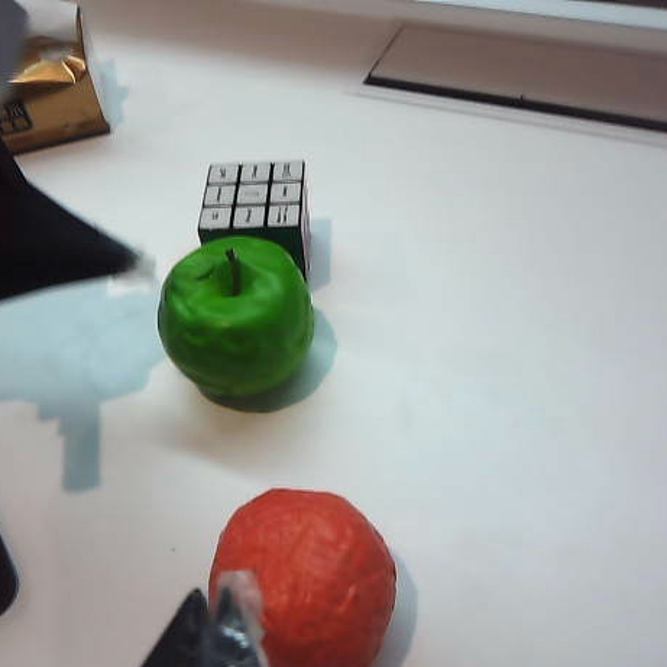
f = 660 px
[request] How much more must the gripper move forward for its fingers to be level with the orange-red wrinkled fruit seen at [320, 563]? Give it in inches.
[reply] 3.7 in
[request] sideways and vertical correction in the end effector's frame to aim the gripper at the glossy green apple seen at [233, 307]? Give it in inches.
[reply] Left: 0.6 in, then down: 2.5 in
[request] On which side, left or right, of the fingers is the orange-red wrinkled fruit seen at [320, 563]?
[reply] Right
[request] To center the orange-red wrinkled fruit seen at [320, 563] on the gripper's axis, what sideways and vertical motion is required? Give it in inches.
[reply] Right: 0.9 in, then down: 4.1 in
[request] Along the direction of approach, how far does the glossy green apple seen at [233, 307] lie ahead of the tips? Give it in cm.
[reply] 20.9 cm
